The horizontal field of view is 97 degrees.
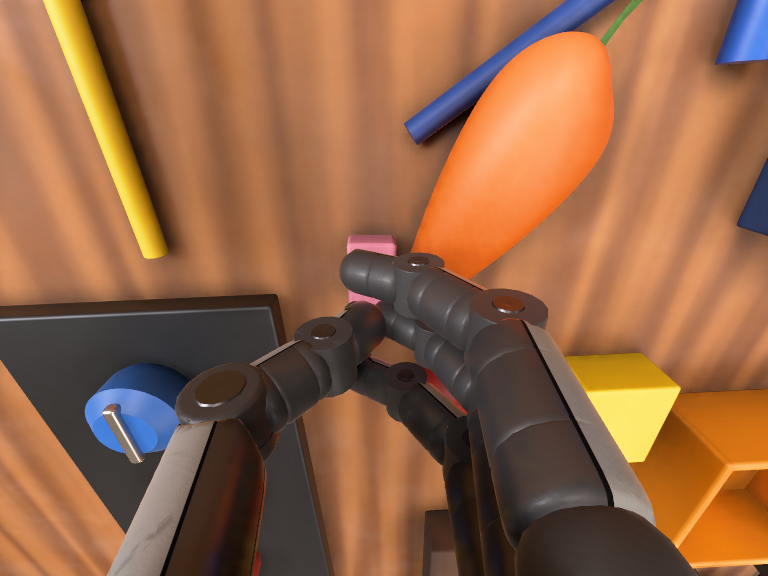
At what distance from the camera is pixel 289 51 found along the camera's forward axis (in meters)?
0.125

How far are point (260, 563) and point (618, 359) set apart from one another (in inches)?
11.50

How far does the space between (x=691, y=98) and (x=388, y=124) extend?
124 millimetres

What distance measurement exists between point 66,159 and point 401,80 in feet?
0.463

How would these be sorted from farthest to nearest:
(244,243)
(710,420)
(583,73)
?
(710,420) → (244,243) → (583,73)

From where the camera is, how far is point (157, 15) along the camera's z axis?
0.390 ft

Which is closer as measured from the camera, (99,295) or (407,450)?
(99,295)

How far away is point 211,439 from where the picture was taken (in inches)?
2.86

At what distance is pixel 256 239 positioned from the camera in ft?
0.520

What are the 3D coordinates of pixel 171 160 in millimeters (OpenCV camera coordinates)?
(-89, -53, 141)

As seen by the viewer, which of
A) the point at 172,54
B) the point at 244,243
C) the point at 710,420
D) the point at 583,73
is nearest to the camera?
the point at 583,73

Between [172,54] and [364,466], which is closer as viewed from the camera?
[172,54]

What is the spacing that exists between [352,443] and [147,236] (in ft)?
0.562

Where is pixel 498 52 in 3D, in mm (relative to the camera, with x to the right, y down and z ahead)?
(42, -86, 123)

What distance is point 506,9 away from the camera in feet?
0.400

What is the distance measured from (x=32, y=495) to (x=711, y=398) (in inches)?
18.22

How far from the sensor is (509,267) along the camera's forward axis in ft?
0.558

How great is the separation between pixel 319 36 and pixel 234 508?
0.481ft

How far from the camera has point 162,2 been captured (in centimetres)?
11.7

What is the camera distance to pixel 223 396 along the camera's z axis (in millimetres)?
84

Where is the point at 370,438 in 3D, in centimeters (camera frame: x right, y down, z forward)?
(-0.9, 10.1, 22.6)

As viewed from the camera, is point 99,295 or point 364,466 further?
point 364,466

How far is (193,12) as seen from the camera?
0.390ft
